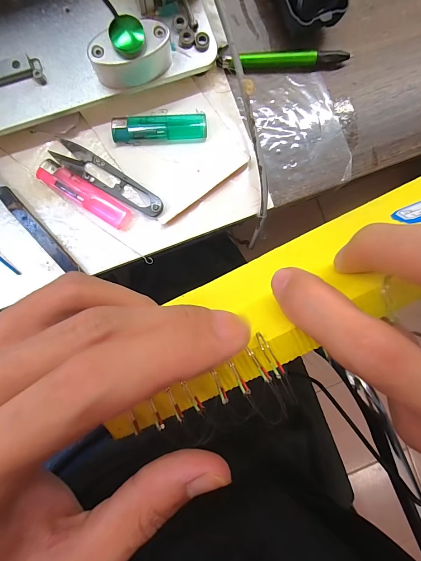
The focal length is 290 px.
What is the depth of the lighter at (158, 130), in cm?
24.0
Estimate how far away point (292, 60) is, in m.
0.239
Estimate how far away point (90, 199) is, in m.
0.233
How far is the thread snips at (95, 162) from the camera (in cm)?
23.5
